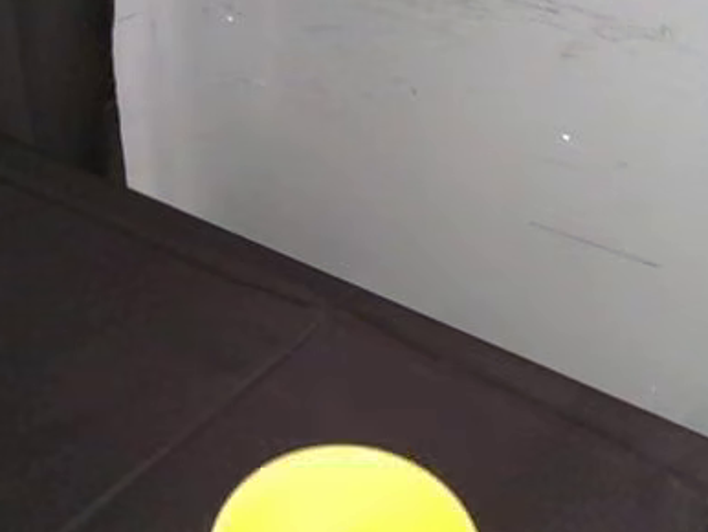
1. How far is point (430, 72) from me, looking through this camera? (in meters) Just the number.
0.708
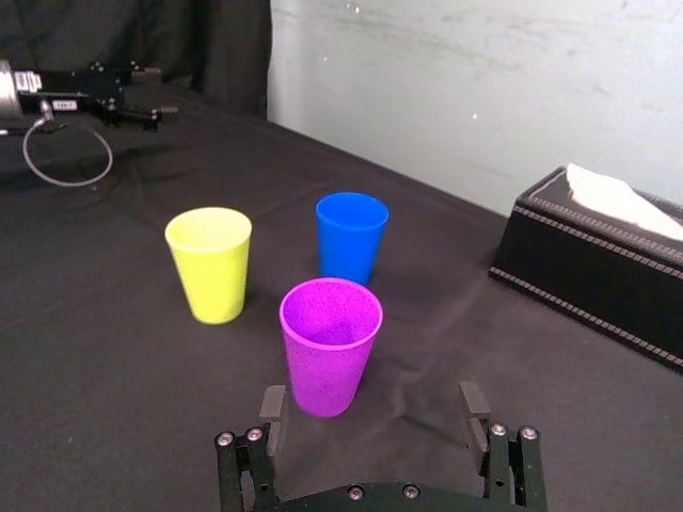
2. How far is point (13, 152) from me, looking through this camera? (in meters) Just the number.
0.582
